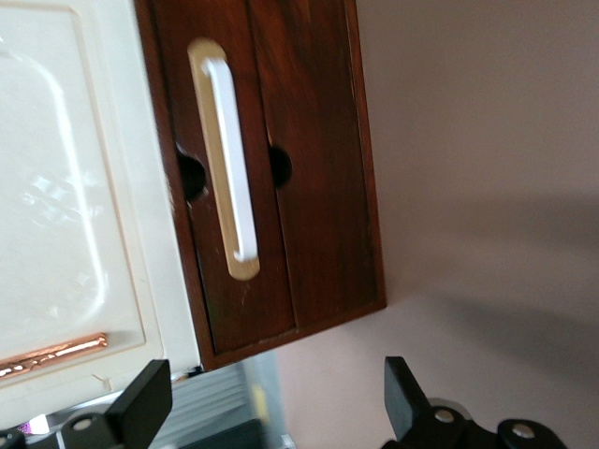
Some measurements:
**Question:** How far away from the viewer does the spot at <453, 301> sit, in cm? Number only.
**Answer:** 31.9

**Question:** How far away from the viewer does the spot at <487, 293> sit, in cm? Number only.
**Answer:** 28.5

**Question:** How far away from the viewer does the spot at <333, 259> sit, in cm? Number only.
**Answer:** 37.9

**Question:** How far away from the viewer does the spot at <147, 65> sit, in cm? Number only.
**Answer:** 28.7

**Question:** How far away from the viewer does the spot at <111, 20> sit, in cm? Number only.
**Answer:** 27.4

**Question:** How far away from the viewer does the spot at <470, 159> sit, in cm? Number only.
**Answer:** 27.4

